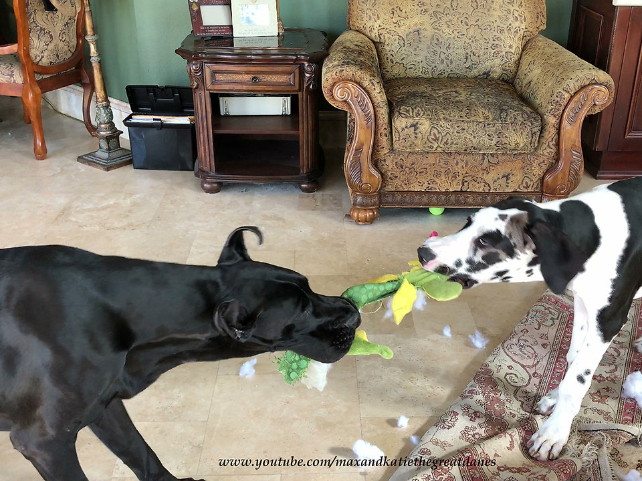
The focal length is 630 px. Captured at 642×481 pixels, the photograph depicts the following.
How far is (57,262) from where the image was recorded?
52.4 inches

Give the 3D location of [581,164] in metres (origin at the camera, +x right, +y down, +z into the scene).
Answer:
(1.29, -0.38, 3.06)

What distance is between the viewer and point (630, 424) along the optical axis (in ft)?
6.08

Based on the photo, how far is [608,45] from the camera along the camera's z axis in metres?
3.43

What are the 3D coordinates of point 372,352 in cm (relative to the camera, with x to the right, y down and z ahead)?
(14, 31, 172)

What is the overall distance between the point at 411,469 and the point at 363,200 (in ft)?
5.47

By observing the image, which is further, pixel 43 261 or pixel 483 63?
pixel 483 63

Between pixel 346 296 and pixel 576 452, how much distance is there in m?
0.80

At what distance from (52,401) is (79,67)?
3.58 m

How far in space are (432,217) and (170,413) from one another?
183cm

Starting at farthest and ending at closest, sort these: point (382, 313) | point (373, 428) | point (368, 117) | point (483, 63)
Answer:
point (483, 63) > point (368, 117) > point (382, 313) > point (373, 428)

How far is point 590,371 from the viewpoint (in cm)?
171

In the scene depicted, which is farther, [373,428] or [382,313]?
[382,313]

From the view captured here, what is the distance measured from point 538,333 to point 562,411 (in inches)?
22.6

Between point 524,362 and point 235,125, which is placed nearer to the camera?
point 524,362

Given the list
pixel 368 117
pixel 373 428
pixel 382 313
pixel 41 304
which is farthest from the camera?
pixel 368 117

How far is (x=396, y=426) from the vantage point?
194cm

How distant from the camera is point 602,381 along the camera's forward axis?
2095 millimetres

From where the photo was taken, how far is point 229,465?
1.81m

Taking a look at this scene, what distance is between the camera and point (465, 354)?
7.39ft

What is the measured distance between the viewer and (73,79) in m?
4.31

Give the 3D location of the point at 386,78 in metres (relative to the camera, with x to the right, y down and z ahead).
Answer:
(0.37, -0.92, 3.55)

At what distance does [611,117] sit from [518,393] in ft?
7.26
